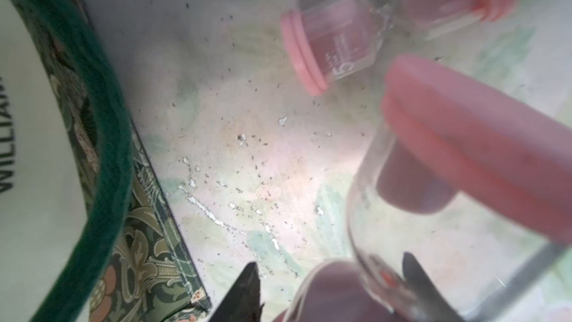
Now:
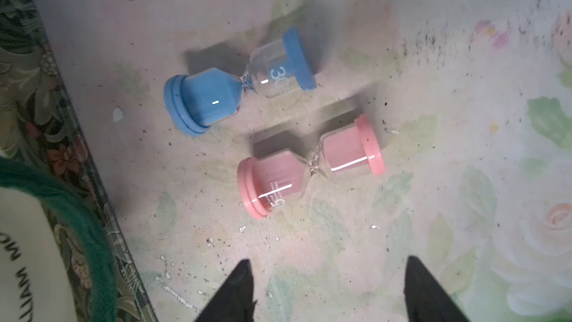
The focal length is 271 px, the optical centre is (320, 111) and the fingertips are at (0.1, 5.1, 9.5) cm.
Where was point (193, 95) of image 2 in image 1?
out of view
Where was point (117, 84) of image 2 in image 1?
out of view
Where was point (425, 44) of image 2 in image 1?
out of view
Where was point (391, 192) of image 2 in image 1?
[497, 61]
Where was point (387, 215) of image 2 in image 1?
[489, 98]
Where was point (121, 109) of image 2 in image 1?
out of view
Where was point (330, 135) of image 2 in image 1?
out of view
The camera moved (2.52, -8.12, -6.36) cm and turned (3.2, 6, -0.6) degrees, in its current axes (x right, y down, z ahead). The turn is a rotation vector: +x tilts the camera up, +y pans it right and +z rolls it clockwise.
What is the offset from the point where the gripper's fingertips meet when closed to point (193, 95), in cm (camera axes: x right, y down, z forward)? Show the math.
Same point in image 1: out of view, so can't triangulate
Depth by eye ≈ 19.5 cm
Right of the camera = (x - centre x) · depth / focal length = (193 - 320) · 19.5 / 271 = -9.1 cm
Down from the camera = (y - centre y) · depth / focal length = (95 - 111) · 19.5 / 271 = -1.2 cm
From the fingertips = (right, down, depth) - fingertips = (-9.1, -1.2, 19.5) - (0.1, 5.1, 9.5) = (-9.2, -6.3, 10.0) cm
Would the fingertips close on that exact spot? no
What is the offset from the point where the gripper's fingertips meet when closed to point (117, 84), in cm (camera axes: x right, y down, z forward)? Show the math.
Same point in image 1: out of view, so can't triangulate
Depth by eye ≈ 22.8 cm
Right of the camera = (x - centre x) · depth / focal length = (117 - 320) · 22.8 / 271 = -17.1 cm
Down from the camera = (y - centre y) · depth / focal length = (84 - 111) · 22.8 / 271 = -2.3 cm
From the fingertips = (right, down, depth) - fingertips = (-17.1, -2.3, 22.8) - (0.1, 5.1, 9.5) = (-17.2, -7.4, 13.3) cm
Would the fingertips close on that exact spot? no
